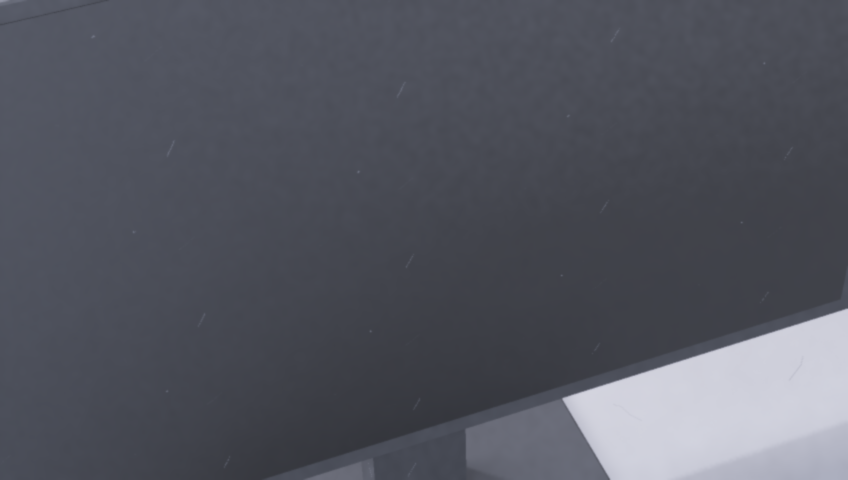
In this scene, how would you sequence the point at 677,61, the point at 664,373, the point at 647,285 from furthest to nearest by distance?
the point at 664,373
the point at 647,285
the point at 677,61

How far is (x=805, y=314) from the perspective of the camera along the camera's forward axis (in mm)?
921

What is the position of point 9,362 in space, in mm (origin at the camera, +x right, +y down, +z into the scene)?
(-188, 56, 722)

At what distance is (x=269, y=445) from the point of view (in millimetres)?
824

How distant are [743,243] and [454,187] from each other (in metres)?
0.19

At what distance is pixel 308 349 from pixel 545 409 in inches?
9.20

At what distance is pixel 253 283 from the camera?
0.75 metres

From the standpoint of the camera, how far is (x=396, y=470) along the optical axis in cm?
89.2

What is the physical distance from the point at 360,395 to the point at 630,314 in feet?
0.51

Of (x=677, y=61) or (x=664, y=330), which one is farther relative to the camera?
(x=664, y=330)

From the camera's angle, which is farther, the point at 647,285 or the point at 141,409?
the point at 647,285

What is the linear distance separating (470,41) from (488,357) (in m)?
0.21

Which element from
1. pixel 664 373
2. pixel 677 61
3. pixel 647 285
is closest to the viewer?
pixel 677 61

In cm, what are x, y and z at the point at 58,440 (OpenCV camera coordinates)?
(-17.6, 9.6, 76.6)

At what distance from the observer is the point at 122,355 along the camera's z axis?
74.5 cm

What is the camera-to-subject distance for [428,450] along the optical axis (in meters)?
0.89

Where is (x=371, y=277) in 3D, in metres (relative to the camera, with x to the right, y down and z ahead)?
(-0.025, 0.018, 0.772)

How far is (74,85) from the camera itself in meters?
0.64

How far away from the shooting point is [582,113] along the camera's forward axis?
75.3 centimetres

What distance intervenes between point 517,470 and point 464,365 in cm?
12.8

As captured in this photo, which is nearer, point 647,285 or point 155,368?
point 155,368

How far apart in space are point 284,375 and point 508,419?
0.22 meters

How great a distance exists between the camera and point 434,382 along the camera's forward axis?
839 millimetres
